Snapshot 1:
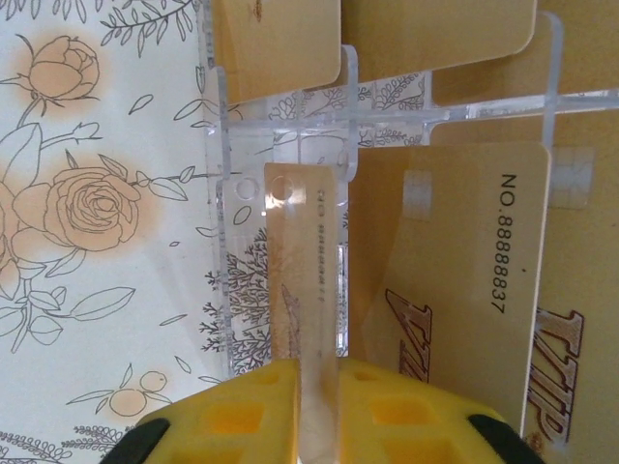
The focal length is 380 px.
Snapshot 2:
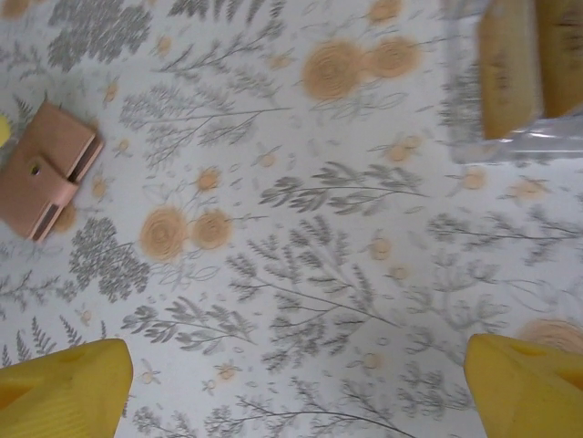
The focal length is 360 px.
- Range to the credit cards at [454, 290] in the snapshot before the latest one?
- 0.076 m
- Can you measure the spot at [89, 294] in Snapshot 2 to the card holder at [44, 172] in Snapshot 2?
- 0.107 m
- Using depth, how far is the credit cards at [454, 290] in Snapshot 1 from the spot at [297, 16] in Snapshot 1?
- 0.066 m
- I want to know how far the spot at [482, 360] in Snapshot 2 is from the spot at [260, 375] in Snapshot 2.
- 0.173 m
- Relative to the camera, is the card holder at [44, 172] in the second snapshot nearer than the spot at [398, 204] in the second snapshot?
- nope
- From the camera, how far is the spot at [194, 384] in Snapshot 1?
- 0.133 m
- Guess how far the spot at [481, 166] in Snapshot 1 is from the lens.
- 0.068 m
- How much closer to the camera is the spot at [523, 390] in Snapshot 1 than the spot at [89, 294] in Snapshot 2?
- 0.217 m
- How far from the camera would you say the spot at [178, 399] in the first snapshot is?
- 0.132 m
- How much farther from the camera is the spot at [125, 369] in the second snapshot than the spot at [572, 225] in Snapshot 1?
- 0.027 m
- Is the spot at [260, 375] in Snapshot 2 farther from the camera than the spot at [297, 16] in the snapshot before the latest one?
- yep
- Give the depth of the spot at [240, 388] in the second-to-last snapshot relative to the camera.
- 0.074 m
